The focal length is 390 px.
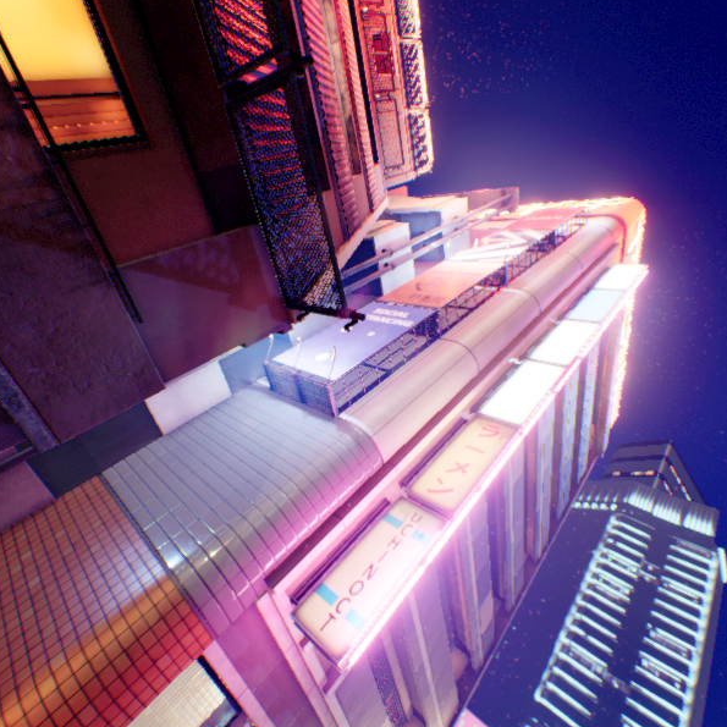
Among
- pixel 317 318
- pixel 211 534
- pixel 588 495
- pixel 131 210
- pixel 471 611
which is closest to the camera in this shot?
pixel 131 210

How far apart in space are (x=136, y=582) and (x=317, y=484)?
3.41m

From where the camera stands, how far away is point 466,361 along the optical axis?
11.4 metres

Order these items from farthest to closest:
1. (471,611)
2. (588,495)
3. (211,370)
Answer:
(588,495) > (471,611) > (211,370)

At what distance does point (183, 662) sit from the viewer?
622cm

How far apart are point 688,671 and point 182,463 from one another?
64.2 meters

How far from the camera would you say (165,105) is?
4950 mm

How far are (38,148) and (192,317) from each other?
6.28ft

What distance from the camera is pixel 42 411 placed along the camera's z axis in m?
3.57

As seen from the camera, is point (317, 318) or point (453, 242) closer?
point (317, 318)

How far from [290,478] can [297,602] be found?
2349 mm

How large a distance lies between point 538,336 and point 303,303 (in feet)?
39.3

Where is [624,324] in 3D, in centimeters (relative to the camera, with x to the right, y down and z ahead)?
(1696, -253, 2533)

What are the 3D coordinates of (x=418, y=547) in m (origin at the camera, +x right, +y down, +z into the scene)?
(1.12, 3.77, 7.96)

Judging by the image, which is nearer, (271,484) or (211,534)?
(211,534)

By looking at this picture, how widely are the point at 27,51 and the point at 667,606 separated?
72.8 m

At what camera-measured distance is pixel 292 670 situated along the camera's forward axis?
8.30m

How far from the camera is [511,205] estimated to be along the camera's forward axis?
20.9 meters

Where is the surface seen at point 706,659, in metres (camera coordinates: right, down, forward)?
(40.19, 34.61, 45.51)

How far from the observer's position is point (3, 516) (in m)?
8.21

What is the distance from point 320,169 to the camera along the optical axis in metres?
7.81

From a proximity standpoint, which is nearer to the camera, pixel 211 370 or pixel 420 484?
pixel 420 484

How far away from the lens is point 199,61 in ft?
14.0
